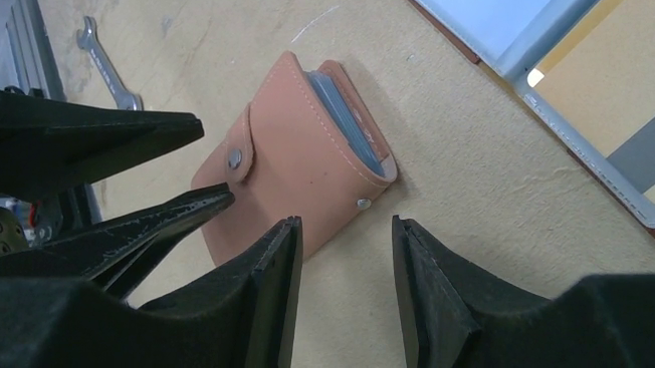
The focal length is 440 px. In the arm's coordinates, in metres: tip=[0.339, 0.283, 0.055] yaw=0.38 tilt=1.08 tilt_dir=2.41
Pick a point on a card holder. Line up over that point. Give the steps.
Card holder: pixel (296, 166)
Spot straight below the gripper: (413, 204)
Gap right in the picture ≈ -0.041 m
Gap up in the picture ≈ 0.015 m
Picture right, in the arm's axes = (cos(yaw), sin(yaw)) = (cos(0.38), sin(0.38)) = (0.929, 0.371)
Picture up, in the arm's axes = (-sin(yaw), cos(yaw)) = (-0.371, 0.929)
Move = gap right * picture right + gap up * picture up = -0.041 * (0.929, 0.371) + 0.015 * (-0.371, 0.929) = (-0.044, -0.001) m
New position = tip + move = (0.339, 0.283) + (-0.044, -0.001) = (0.295, 0.282) m
Distance to move = sqrt((-0.044)^2 + (-0.001)^2) = 0.044 m
Lined up before the move (within 0.02 m)? 0.044 >= 0.02, so no
